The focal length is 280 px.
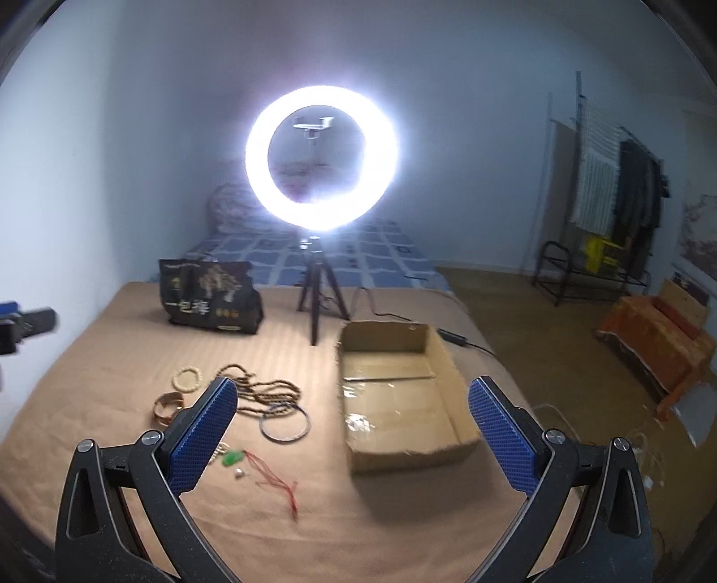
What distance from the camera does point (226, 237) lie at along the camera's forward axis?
1.157m

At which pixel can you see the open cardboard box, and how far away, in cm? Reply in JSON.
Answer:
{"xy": [399, 404], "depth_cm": 39.1}

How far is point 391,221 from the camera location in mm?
1676

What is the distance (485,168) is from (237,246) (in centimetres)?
161.4

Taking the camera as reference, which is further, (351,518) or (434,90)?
(434,90)

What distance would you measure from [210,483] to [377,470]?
21.0 cm

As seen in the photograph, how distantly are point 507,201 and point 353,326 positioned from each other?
5.891 ft

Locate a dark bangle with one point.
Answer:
(286, 420)

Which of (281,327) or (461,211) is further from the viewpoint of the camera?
(461,211)

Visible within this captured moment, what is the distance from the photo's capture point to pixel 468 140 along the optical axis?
4.858 feet

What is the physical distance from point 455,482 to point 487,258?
191.1 cm

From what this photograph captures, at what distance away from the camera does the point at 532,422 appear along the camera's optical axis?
0.069 metres

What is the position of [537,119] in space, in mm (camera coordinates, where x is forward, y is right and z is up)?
(1363, 1366, 1318)

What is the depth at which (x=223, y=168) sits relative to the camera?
1246 millimetres

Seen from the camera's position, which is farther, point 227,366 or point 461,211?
point 461,211

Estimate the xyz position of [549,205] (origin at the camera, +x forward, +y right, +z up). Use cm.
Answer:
(168.2, 155.7, 73.0)

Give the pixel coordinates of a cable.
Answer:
(462, 339)

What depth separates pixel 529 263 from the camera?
74.98 inches

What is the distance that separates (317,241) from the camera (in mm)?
508

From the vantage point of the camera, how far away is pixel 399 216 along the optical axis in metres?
1.723

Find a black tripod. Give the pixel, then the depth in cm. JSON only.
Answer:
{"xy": [315, 302], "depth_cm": 52.8}
